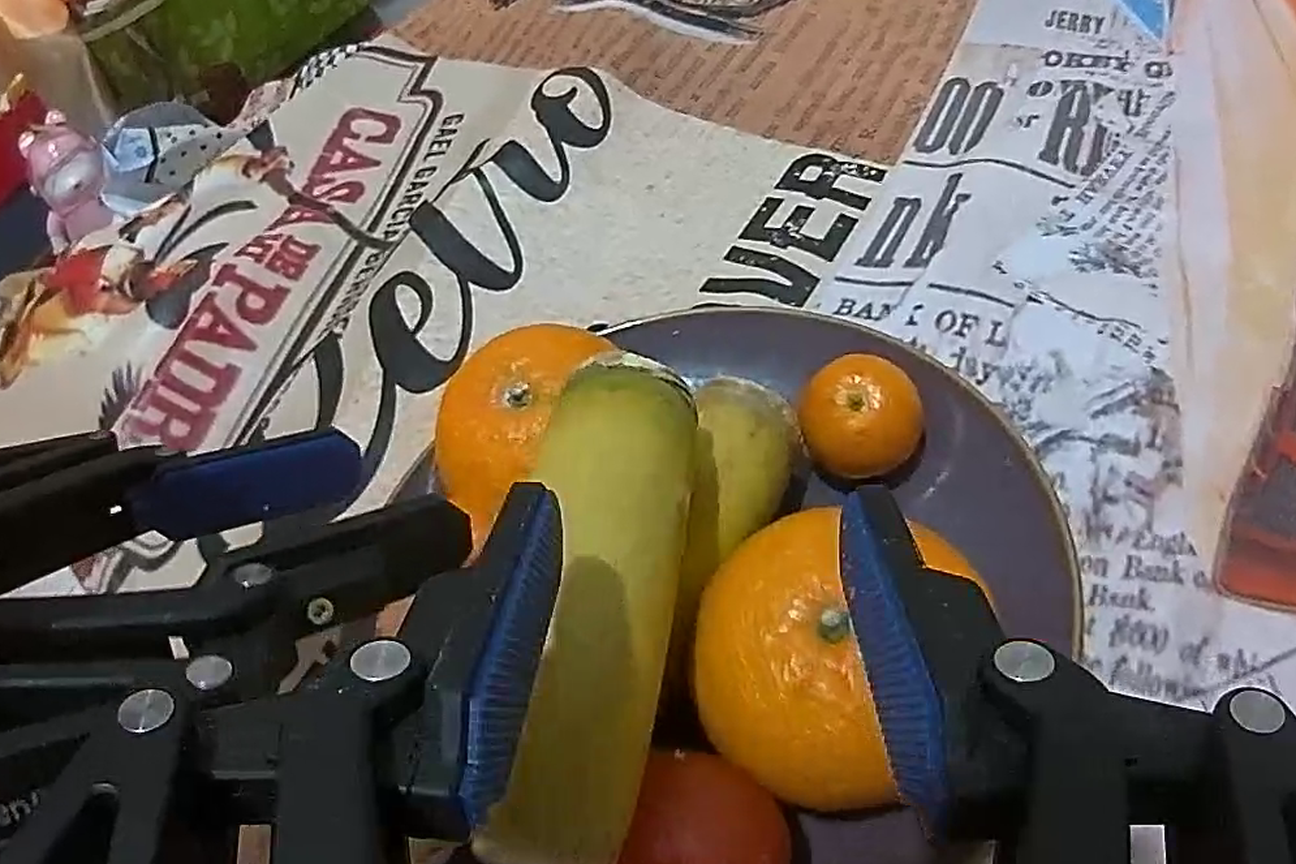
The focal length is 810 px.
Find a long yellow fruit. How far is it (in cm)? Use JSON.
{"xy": [620, 597], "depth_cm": 13.6}
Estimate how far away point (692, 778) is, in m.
0.134
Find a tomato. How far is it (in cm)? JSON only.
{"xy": [679, 856], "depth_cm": 12.0}
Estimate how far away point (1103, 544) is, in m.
0.192
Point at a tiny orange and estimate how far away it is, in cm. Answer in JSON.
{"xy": [860, 412], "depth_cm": 20.6}
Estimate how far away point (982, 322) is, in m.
0.254
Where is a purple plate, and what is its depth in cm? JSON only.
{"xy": [1032, 493], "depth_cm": 19.3}
